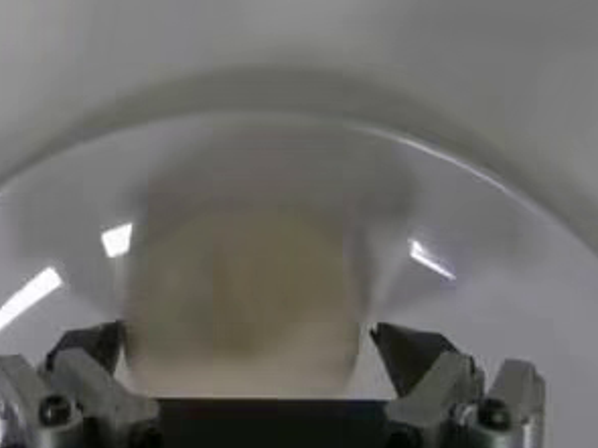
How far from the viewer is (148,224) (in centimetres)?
23.1

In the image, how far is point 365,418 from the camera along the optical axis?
0.549ft

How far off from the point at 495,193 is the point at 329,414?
0.110 metres

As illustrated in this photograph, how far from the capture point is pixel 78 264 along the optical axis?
228 mm

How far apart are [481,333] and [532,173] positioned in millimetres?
66

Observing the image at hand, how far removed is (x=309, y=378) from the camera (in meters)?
0.240

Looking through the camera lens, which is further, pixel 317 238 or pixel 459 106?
pixel 459 106

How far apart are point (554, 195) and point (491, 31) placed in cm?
6.8

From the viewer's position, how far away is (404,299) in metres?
0.250

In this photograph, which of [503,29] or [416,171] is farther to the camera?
[503,29]

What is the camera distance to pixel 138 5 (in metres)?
0.245

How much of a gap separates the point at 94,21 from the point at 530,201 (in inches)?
6.69

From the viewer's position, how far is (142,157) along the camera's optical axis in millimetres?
223

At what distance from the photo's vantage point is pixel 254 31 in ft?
0.827

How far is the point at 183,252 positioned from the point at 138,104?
61 mm

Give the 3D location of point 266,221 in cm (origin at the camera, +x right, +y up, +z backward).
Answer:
(-1.2, 0.1, -23.3)

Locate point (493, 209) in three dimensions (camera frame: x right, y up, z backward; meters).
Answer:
(0.066, 0.005, -0.242)

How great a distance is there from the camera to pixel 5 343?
0.741ft

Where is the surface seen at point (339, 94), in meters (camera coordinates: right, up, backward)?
(0.015, 0.050, -0.257)

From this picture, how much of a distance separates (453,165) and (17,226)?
0.150 meters

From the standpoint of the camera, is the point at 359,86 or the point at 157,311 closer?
the point at 157,311
